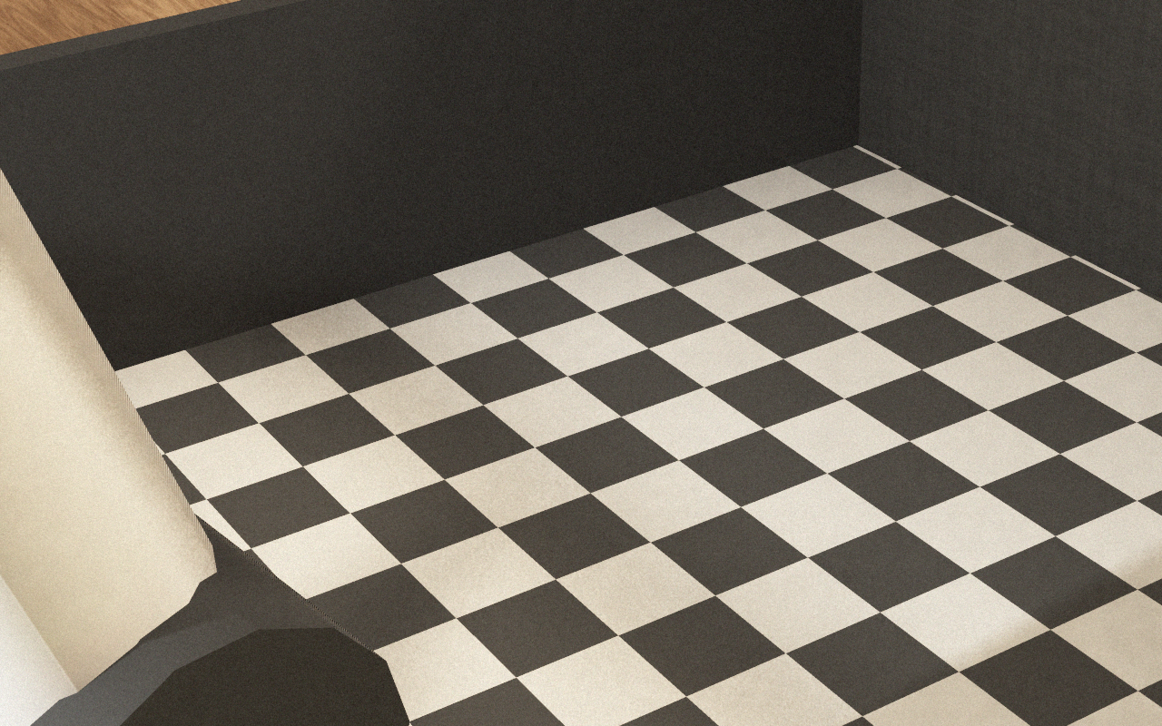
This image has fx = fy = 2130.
**Question:** What's farther from the viewpoint: the spot at (x=420, y=397) or the spot at (x=73, y=682)?
**Answer:** The spot at (x=420, y=397).

**Question:** Does the gap between the lens and the spot at (x=332, y=698) exceed 30 centimetres?
**Answer:** Yes.

**Question:** What distance separates the spot at (x=435, y=255) from the camera?
**Answer:** 115.4 centimetres.

